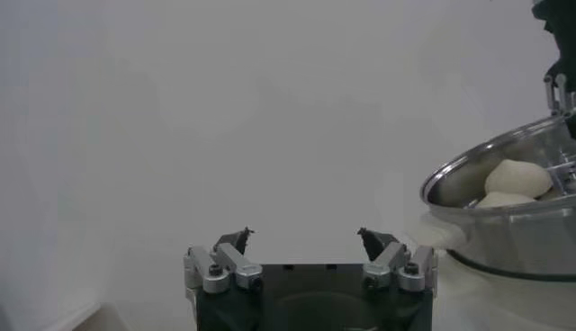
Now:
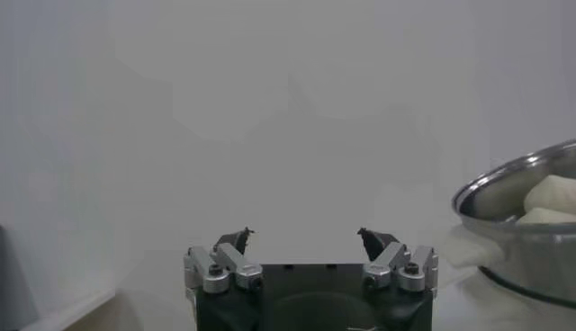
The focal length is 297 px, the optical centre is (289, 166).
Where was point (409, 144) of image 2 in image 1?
[380, 137]
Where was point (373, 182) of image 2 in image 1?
[348, 176]
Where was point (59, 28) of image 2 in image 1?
[15, 38]
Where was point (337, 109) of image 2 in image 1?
[310, 108]
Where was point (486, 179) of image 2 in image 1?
[450, 167]
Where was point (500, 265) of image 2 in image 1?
[463, 247]
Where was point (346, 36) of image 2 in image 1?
[313, 36]
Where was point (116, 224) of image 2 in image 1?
[95, 237]
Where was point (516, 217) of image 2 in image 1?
[476, 201]
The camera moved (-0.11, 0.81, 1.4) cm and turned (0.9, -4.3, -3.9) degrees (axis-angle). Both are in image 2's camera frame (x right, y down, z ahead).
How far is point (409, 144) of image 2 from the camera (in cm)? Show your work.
Same point in image 1: (380, 137)
Lens distortion: small
With the camera's turn undone = (380, 137) rotated by (-0.9, 4.3, 3.9) degrees = (407, 148)
Shift in y = 148 - 144 = 4 px, too small to triangulate
Estimated depth ~ 54.3 cm
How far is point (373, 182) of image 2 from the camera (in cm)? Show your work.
Same point in image 1: (348, 176)
Lens distortion: small
With the camera's turn undone = (348, 176) rotated by (-0.9, 4.3, 3.9) degrees = (371, 186)
Shift in y = 186 - 182 = 4 px, too small to triangulate
Estimated depth ~ 55.0 cm
